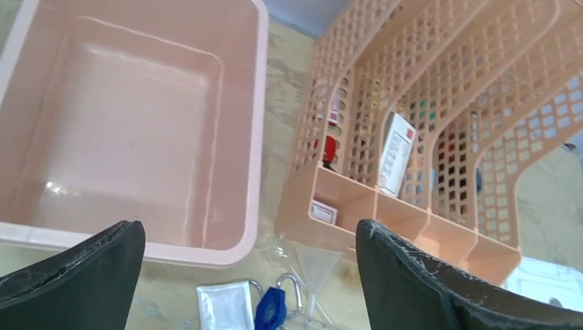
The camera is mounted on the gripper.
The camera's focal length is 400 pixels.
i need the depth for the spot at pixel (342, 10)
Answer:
Approx. 57.3 cm.
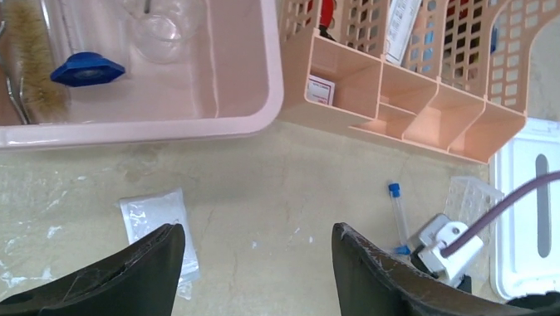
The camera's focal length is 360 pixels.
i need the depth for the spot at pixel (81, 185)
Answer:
Approx. 31.8 cm.
